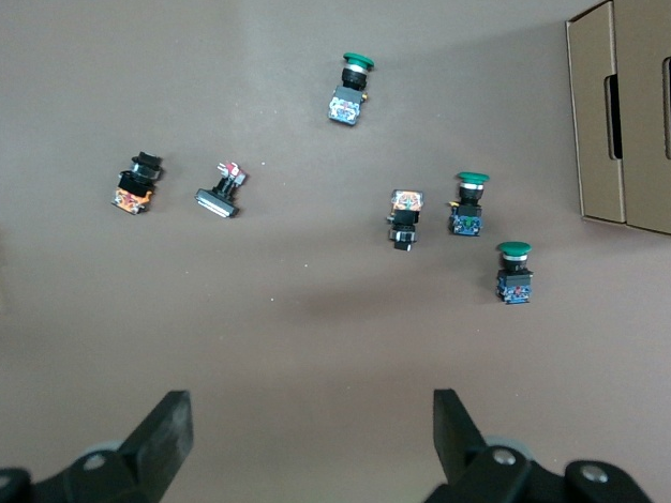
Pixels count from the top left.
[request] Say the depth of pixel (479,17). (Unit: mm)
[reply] approximately 497 mm
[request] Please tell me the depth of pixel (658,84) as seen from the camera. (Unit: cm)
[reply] approximately 38 cm
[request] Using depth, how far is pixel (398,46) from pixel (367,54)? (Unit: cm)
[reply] approximately 4 cm
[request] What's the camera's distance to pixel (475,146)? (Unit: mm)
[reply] approximately 528 mm
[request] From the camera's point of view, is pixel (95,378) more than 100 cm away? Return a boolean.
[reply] false
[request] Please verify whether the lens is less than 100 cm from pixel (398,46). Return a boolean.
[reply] true
